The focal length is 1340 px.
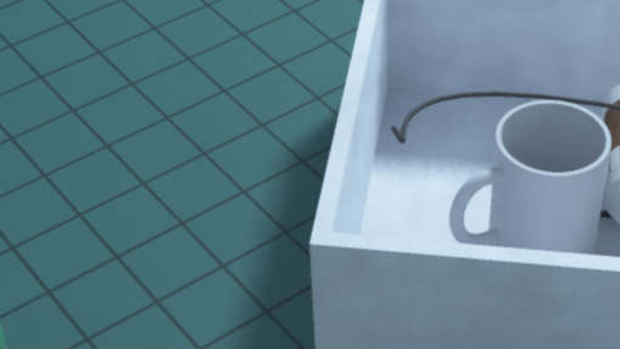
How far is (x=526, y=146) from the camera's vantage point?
0.909 meters

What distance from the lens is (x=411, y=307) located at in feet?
2.606

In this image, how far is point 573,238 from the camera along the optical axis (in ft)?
2.871

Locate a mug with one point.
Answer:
(538,195)

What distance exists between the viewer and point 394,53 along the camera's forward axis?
3.389 feet

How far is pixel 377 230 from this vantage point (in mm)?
942

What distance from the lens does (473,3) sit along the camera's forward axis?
0.989 metres

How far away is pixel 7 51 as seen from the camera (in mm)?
1114
